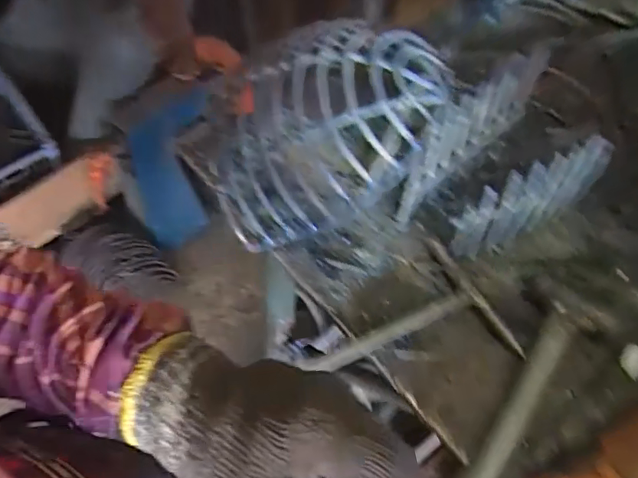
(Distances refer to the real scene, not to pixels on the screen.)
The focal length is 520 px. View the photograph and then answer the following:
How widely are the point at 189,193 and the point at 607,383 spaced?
1215mm

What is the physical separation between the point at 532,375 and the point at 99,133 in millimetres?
1221

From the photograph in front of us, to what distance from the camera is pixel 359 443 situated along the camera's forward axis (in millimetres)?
229

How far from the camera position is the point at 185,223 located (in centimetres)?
153.8

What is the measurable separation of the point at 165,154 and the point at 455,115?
1.009m

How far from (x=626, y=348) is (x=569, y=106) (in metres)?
0.276

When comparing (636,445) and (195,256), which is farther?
(195,256)

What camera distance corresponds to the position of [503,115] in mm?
491

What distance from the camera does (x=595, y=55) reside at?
2.108ft

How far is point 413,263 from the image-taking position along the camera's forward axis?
476 millimetres

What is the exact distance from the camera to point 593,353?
0.433 metres

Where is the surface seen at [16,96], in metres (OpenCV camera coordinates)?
(-0.855, -0.402, 1.469)

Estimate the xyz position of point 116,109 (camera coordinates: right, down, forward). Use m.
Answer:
(-0.503, -0.318, 1.292)

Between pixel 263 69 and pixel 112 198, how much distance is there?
115.3 cm

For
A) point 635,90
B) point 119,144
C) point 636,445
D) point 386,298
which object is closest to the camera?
point 636,445

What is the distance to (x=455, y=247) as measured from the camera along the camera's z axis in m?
0.468

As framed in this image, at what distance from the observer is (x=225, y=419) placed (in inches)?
9.64

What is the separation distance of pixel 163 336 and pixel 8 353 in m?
0.084

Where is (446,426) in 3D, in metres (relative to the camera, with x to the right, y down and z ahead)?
(0.098, 0.144, 0.394)

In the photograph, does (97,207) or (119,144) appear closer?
(119,144)

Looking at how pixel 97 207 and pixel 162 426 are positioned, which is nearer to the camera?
pixel 162 426

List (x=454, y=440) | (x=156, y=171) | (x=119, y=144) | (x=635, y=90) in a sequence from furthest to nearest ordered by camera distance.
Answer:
(x=156, y=171)
(x=119, y=144)
(x=635, y=90)
(x=454, y=440)

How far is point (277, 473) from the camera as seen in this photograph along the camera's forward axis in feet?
0.763
